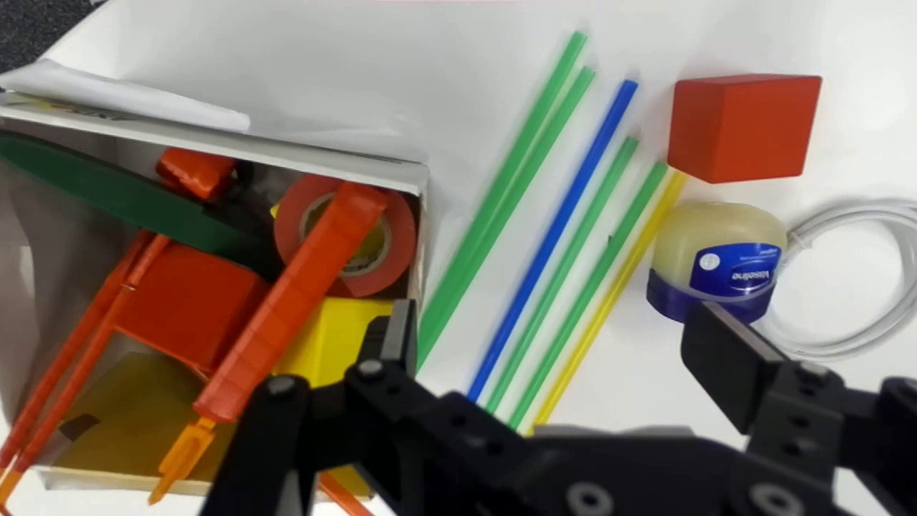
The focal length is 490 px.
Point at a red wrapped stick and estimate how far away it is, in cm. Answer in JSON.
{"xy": [294, 301], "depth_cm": 22.0}
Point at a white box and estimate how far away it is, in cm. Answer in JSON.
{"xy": [337, 164], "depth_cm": 19.9}
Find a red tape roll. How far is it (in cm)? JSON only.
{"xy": [397, 246], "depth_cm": 23.5}
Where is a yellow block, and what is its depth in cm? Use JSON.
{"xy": [344, 330], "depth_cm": 24.0}
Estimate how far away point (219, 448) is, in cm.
27.0
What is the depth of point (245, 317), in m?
0.237
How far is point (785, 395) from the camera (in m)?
0.099
